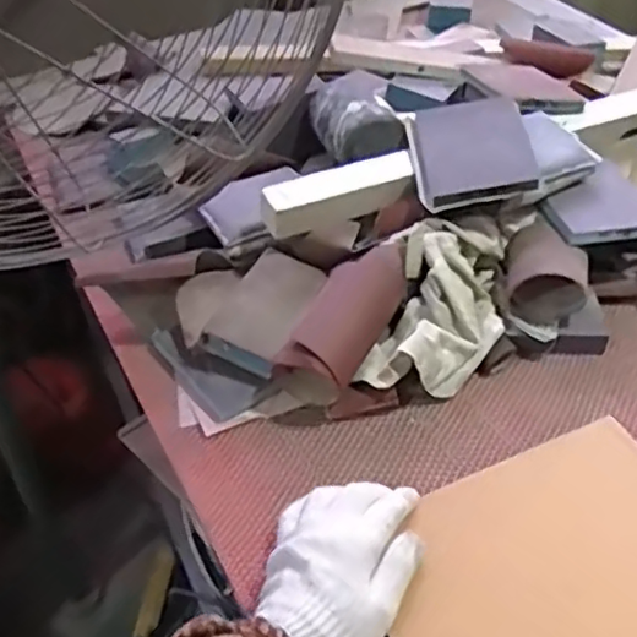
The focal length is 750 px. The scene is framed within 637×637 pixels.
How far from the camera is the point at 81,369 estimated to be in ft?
4.47

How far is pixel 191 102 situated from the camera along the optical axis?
944mm

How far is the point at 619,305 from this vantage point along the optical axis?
72.1 centimetres

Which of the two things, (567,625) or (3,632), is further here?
(3,632)

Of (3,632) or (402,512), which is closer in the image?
(402,512)

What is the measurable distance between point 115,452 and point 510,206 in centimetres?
90.2

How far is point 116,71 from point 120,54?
0.03 m

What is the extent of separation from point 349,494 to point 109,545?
88.3 centimetres

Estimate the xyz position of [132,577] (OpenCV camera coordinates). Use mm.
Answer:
(-290, 406, 1179)

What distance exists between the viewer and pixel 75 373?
134.6 cm

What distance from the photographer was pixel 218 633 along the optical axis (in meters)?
0.44

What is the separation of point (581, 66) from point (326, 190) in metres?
0.41

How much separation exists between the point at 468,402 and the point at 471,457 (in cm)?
5.2

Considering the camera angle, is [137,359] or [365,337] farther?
[137,359]

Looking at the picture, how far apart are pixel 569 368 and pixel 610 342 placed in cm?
5.3

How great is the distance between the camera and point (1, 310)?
4.687 feet

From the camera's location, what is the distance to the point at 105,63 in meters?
1.02

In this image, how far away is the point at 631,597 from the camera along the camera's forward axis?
0.51m

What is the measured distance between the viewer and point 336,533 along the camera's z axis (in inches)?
19.24

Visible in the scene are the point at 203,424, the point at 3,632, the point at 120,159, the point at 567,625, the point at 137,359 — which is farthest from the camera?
the point at 3,632

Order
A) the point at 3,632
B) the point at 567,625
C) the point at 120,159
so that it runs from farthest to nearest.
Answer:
the point at 3,632
the point at 120,159
the point at 567,625

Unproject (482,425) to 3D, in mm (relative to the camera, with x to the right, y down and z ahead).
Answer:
(141, 92, 634)

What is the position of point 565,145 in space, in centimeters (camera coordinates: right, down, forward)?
(23.7, -16.6, 70.6)
